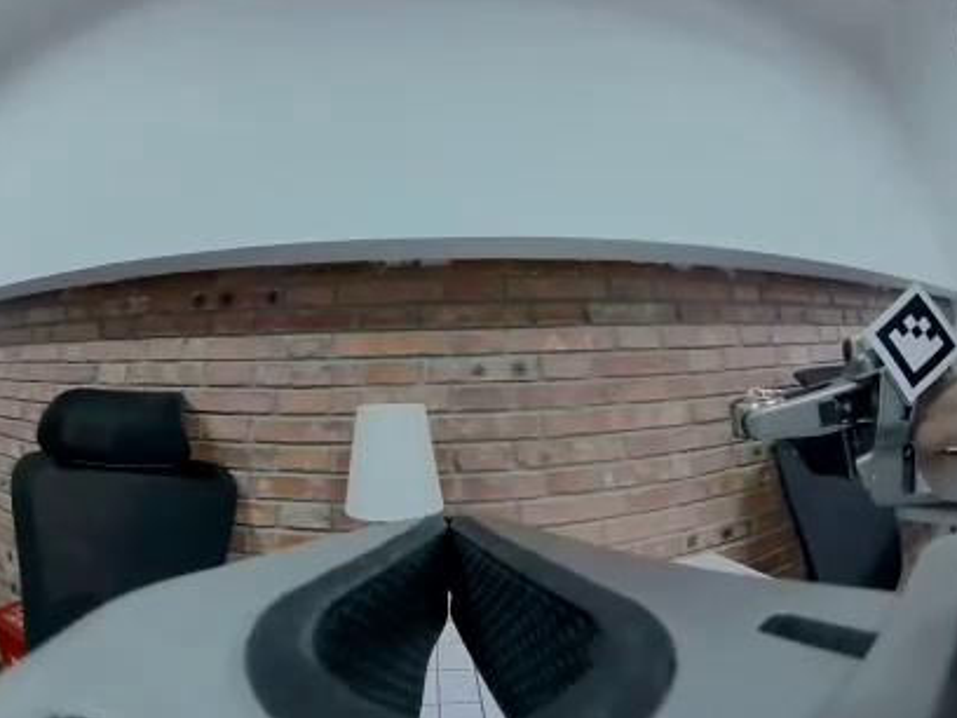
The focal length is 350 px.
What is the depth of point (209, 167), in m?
0.668
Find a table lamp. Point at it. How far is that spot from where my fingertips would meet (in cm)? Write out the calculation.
Where the fingertips would meet: at (465, 504), depth: about 11.0 cm
Table lamp: at (392, 470), depth: about 50.4 cm
Forward = object depth - fingertip depth = 50.4 - 11.0 = 39.4 cm
Right of the fingertips: about -8.0 cm
Down from the fingertips: about 13.7 cm
Total distance = sqrt(forward^2 + right^2 + down^2) = sqrt(39.4^2 + (-8.0)^2 + 13.7^2) = 42.5 cm
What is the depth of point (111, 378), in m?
0.706
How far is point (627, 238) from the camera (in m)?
0.642
